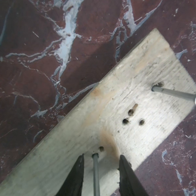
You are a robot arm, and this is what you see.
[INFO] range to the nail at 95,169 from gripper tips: 0.3 in
